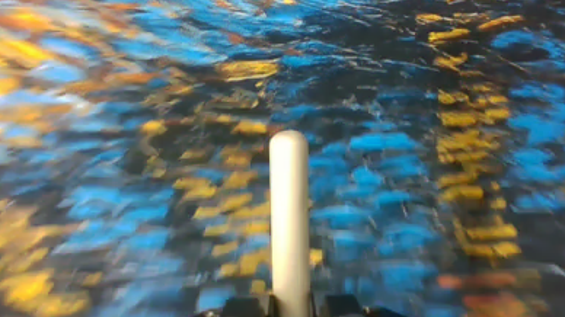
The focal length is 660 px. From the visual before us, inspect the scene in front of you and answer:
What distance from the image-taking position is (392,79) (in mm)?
379

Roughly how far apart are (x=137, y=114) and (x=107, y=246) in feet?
0.256

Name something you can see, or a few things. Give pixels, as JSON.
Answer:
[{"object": "stick", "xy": [289, 218]}]

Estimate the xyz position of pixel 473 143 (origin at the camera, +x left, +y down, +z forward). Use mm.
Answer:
(-114, -9, 390)

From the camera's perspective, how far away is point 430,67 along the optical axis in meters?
0.379

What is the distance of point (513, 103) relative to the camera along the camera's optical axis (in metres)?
0.388

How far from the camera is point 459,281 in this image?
40.4cm

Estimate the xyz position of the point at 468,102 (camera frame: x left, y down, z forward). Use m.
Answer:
(-0.110, -0.033, 0.385)

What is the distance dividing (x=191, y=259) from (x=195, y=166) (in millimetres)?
55

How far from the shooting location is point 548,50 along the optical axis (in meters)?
0.384

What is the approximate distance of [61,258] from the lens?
0.381 metres

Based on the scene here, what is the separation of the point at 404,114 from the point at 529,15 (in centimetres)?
9.4

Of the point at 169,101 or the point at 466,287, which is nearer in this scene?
the point at 169,101

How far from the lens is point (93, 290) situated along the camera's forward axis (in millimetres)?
386

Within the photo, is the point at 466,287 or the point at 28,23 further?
the point at 466,287

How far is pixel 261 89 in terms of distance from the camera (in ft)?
1.225

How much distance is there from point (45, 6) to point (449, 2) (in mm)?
224
